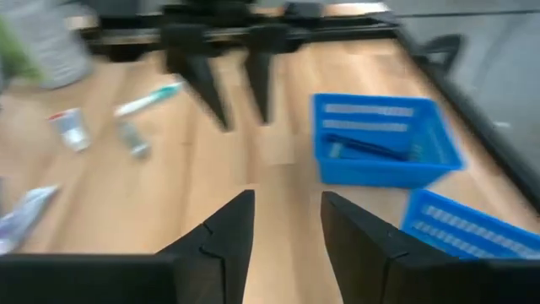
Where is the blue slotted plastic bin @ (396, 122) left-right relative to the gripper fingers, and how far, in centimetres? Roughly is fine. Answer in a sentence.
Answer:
The off-center distance of the blue slotted plastic bin @ (396, 122) from the gripper centerline is 16cm to the right.
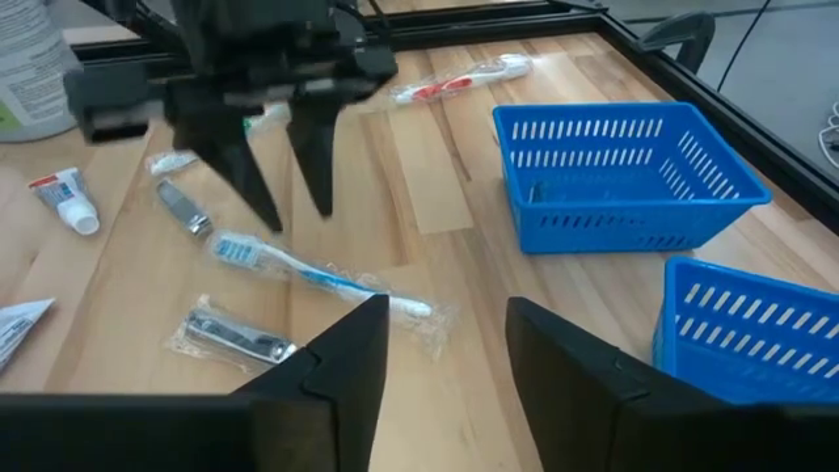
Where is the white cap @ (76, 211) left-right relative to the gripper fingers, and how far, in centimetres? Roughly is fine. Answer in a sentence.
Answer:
The off-center distance of the white cap @ (76, 211) from the gripper centerline is 26cm to the left.
